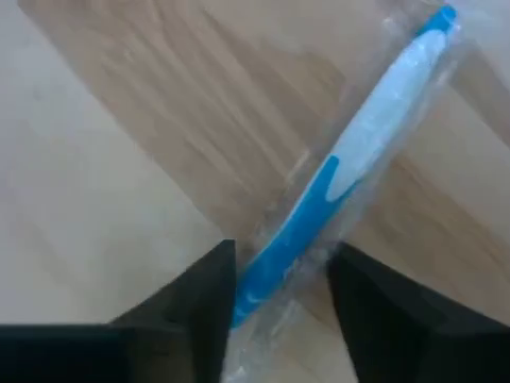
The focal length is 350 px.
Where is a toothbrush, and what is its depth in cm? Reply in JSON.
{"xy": [377, 121], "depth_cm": 9.7}
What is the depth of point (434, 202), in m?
0.104
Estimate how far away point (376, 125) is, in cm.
9.7
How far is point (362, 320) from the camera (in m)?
0.081
